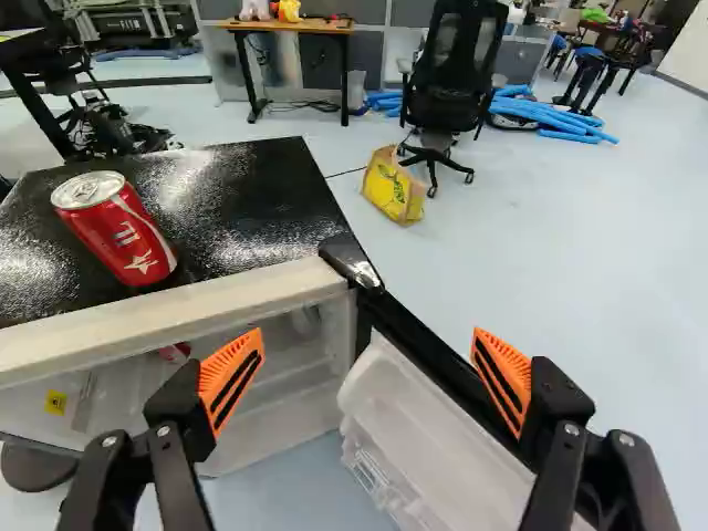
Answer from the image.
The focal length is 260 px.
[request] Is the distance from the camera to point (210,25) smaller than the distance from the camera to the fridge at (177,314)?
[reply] no
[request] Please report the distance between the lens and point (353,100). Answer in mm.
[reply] approximately 2593 mm
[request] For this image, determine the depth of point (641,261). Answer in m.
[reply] approximately 1.521 m
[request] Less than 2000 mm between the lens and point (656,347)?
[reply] yes
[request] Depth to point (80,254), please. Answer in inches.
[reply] approximately 12.5 in
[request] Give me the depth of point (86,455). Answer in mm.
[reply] approximately 94 mm
